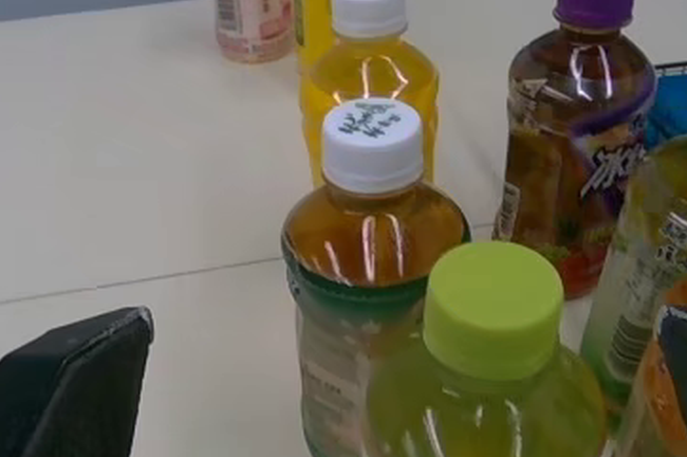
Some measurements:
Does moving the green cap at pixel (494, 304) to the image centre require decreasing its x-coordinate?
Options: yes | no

yes

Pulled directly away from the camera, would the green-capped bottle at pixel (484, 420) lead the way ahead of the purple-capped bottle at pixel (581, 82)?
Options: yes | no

no

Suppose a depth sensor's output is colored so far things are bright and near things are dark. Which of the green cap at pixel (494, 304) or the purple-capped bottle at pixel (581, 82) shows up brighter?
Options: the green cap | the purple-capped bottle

the purple-capped bottle

